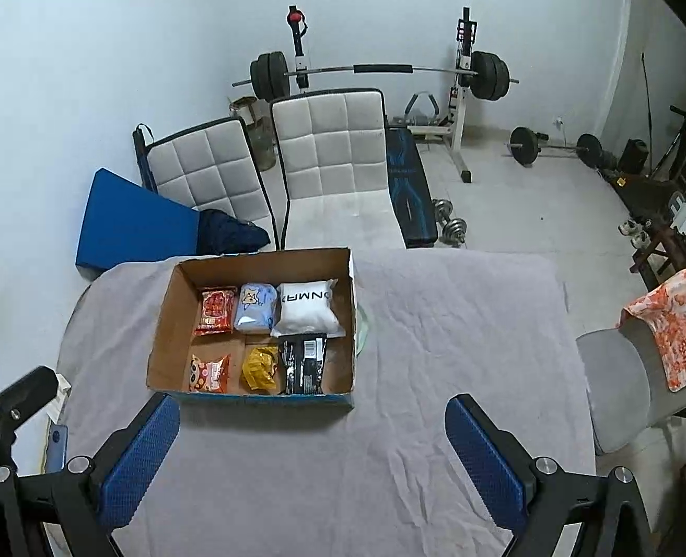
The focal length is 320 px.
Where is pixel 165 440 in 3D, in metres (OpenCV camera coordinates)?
(-0.061, 0.056, 0.088)

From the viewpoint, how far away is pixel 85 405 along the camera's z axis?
47.6cm

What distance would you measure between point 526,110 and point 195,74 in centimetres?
231.7

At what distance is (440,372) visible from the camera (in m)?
0.524

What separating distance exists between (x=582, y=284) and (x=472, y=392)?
1.477 meters

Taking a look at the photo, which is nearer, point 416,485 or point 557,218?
point 416,485

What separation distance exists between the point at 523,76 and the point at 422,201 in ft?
4.738

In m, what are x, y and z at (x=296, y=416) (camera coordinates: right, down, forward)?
(-0.074, 0.226, 0.488)

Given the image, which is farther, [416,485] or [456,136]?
[456,136]

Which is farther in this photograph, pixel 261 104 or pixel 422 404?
pixel 261 104

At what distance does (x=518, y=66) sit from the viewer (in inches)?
65.78

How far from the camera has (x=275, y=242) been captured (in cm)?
114.9

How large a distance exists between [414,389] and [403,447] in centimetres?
10.1

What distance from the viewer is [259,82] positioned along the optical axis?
148.1 centimetres

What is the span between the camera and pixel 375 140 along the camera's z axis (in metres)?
1.091

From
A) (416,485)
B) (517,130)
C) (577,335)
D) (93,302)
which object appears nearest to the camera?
(416,485)

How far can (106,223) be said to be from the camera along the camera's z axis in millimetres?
703

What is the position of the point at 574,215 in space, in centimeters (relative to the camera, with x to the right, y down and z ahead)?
(159.1, -45.9, 174.4)

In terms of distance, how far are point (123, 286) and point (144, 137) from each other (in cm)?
60.8

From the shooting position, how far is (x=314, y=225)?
116.2 cm

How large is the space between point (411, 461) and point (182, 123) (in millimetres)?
1488

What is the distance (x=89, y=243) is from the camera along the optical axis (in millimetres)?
647

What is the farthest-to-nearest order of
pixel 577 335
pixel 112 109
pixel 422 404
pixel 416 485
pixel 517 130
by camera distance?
pixel 517 130 > pixel 577 335 > pixel 112 109 > pixel 422 404 > pixel 416 485
